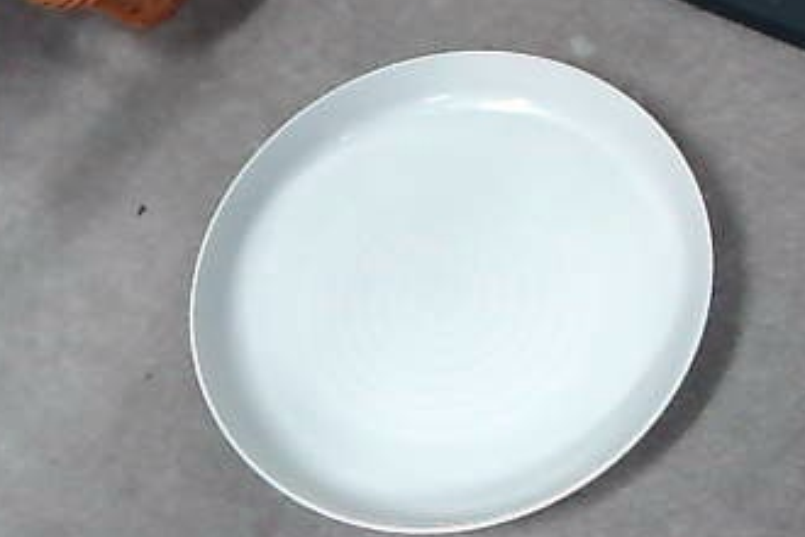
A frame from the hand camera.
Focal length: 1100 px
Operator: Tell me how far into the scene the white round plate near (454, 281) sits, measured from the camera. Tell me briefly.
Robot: The white round plate near (454, 281) sits 399 mm from the camera.
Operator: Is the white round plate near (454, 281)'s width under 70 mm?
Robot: nope
